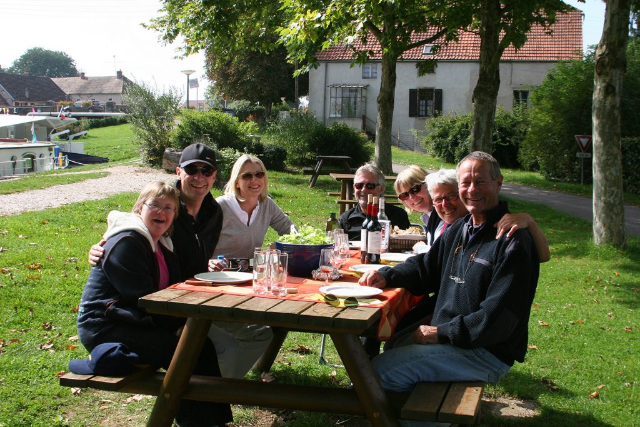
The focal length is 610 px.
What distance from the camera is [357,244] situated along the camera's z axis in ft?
17.8

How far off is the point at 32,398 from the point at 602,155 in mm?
8728

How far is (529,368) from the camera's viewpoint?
17.2ft

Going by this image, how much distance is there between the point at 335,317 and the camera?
279 centimetres

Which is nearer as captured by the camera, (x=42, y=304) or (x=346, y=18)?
(x=42, y=304)

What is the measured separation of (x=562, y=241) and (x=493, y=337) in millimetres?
9019

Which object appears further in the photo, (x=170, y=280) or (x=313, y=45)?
(x=313, y=45)

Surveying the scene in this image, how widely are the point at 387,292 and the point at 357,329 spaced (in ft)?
2.76

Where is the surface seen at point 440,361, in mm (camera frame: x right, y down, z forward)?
(633, 776, 3225)

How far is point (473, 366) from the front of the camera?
322 cm

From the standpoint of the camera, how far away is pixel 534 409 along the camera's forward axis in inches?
173

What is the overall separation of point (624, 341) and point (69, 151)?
38.8 metres

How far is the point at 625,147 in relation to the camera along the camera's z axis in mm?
19375

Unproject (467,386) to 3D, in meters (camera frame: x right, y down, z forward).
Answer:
(0.77, 0.90, 3.17)

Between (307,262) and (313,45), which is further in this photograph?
(313,45)

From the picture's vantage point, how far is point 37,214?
11.0 metres

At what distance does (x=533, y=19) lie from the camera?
14609mm

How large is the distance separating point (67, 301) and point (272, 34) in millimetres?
13687

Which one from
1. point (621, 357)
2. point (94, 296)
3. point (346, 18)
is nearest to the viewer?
point (94, 296)

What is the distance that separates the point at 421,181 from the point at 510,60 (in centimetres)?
3297

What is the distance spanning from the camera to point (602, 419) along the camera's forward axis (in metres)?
4.24

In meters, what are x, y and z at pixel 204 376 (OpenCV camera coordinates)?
(-0.64, 0.90, 3.36)

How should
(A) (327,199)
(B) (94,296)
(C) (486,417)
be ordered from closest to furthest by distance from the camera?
1. (B) (94,296)
2. (C) (486,417)
3. (A) (327,199)
